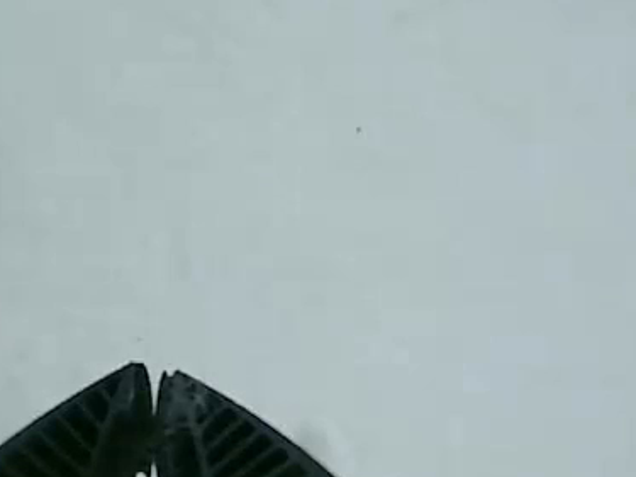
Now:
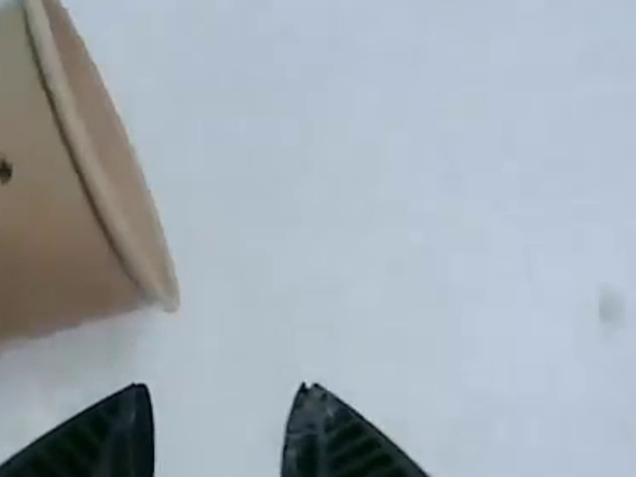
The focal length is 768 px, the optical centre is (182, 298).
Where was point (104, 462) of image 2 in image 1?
on the gripper
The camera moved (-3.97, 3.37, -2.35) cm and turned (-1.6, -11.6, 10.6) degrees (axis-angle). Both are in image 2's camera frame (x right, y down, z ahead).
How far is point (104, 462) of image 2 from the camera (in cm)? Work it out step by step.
Same point in image 1: it moves with the camera, so can't triangulate
Estimated depth ≈ 11.6 cm
